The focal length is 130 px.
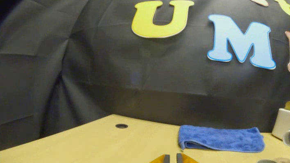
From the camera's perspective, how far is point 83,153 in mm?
247

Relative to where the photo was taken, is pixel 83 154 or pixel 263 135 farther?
pixel 263 135

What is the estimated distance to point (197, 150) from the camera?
0.966ft

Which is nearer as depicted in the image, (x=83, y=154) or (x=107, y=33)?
(x=83, y=154)

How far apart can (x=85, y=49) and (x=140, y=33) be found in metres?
0.30

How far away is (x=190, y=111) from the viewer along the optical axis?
19.83 inches

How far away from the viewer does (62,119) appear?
1.974 ft

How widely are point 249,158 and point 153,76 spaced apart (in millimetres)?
497

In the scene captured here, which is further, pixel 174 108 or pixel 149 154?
pixel 174 108

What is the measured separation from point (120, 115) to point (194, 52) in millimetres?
489

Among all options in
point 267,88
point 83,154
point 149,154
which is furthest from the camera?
point 267,88

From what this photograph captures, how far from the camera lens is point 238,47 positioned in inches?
18.21

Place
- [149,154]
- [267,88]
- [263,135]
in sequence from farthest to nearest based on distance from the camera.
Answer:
[267,88], [263,135], [149,154]

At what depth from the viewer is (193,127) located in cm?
43.5

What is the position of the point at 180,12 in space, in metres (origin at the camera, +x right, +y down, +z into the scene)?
(0.155, -0.407, 0.556)

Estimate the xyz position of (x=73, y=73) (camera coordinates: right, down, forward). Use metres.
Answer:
(-0.387, -0.059, 0.624)

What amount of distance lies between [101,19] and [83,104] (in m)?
0.54

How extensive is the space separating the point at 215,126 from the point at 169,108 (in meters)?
0.23

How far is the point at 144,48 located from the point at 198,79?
0.938ft

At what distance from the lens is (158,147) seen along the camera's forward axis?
32.2 centimetres

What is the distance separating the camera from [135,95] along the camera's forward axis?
0.58 m

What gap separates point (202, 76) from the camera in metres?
0.50

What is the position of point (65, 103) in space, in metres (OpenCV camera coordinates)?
(-0.445, 0.118, 0.610)
